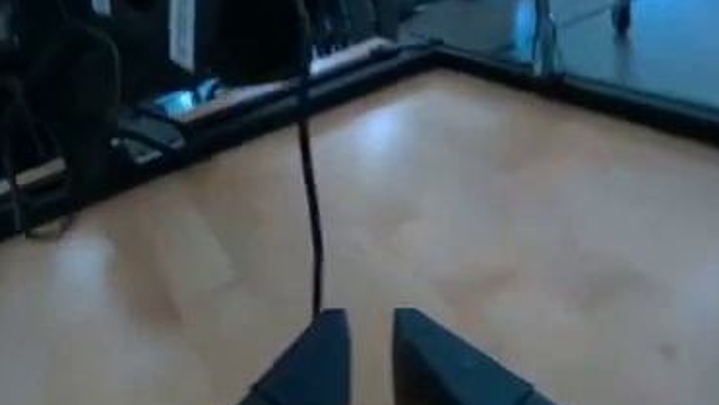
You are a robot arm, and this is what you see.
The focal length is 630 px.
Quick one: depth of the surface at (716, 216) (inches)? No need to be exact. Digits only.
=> 14
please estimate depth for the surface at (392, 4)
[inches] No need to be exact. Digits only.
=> 100
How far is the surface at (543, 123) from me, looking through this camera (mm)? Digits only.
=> 511
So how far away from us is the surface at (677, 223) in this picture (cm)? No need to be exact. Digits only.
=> 36
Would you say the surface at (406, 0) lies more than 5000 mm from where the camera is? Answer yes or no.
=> No
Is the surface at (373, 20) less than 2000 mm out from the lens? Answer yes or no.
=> No
